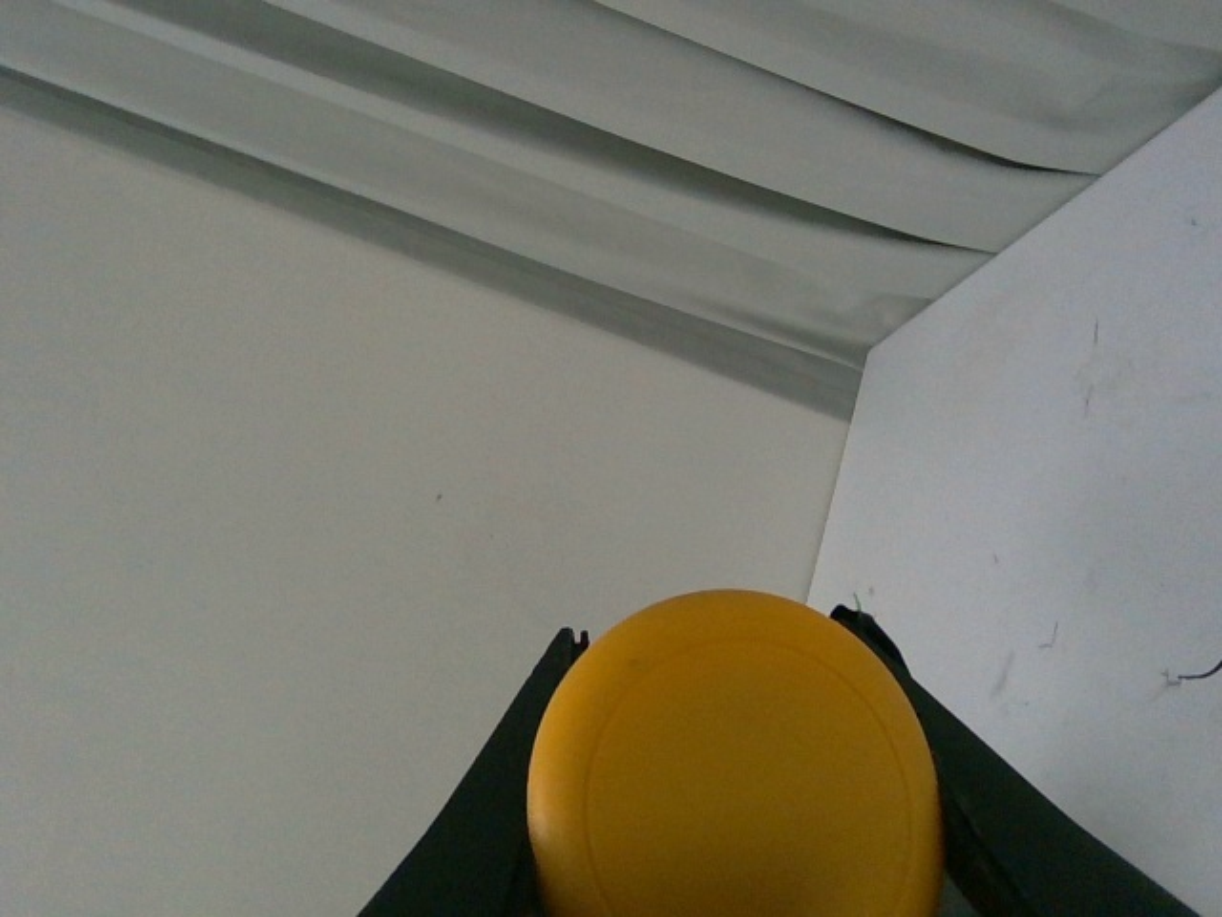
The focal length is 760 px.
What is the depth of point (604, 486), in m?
0.81
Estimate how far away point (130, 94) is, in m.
0.67
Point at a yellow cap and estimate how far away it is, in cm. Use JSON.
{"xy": [732, 765], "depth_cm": 6.7}
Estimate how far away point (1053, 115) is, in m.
0.49
